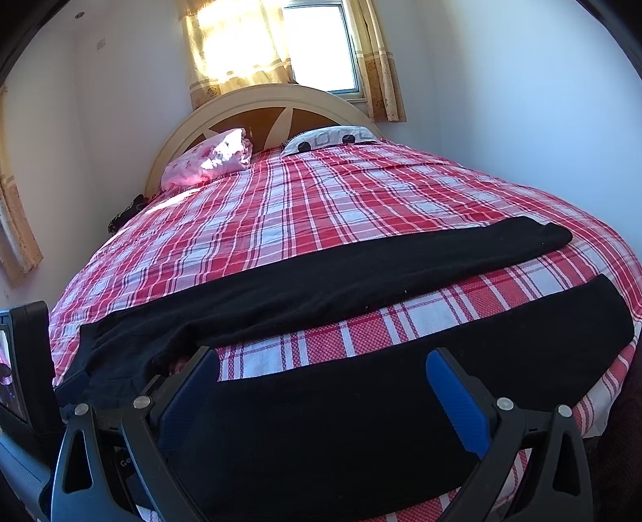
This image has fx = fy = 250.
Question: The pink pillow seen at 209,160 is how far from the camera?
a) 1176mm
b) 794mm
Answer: a)

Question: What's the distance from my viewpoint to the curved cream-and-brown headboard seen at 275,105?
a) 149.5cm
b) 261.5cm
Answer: a)

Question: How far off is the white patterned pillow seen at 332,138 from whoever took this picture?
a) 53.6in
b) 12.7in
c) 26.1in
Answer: a)

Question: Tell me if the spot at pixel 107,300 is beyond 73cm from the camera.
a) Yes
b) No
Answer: b)

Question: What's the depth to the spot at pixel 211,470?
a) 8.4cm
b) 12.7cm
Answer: b)

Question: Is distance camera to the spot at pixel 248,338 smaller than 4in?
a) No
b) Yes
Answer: a)

